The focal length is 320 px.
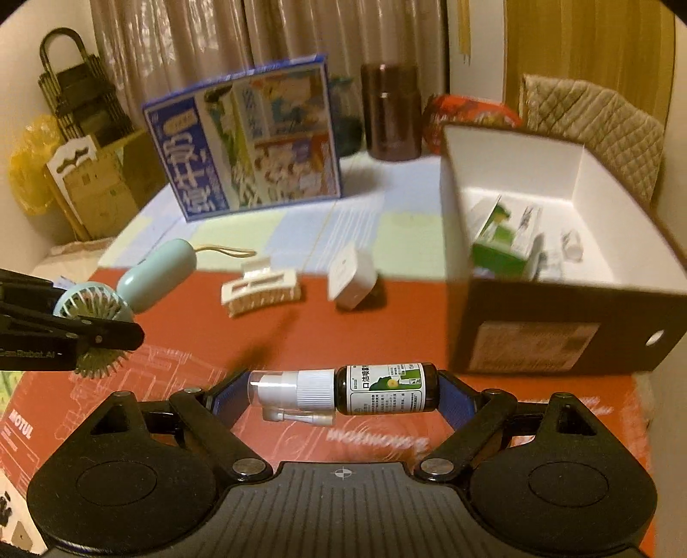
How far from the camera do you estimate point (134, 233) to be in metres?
0.517

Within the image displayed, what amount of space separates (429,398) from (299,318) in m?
0.229

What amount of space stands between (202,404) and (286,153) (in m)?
0.416

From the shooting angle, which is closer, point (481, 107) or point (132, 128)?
point (481, 107)

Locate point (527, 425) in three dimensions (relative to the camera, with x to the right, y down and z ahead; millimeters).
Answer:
(55, 38, 79)

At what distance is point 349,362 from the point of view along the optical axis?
29.0 centimetres

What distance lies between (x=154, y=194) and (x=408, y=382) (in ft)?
4.577

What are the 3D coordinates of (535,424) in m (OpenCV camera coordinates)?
(0.057, 0.038, 0.078)

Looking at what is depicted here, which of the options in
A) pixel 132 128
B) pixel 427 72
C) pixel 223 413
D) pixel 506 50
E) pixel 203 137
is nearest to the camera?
pixel 223 413

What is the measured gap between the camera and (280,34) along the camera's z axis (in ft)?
3.476

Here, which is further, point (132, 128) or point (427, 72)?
point (132, 128)

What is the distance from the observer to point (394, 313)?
0.324 meters

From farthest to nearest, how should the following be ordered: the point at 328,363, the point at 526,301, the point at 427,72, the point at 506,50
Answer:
1. the point at 427,72
2. the point at 506,50
3. the point at 328,363
4. the point at 526,301

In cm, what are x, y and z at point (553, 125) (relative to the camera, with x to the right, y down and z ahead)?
(43.6, -35.6, 48.9)

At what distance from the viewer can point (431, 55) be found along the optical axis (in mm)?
1076

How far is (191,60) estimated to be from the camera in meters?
1.167

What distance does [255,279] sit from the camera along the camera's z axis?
347 mm

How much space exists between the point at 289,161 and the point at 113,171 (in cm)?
97.9

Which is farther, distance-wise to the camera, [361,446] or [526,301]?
[361,446]

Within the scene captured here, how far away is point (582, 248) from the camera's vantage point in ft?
1.054

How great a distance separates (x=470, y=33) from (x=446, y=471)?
42.26 inches

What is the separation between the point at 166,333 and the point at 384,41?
54.10 inches

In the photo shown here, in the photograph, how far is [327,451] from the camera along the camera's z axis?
0.232 metres
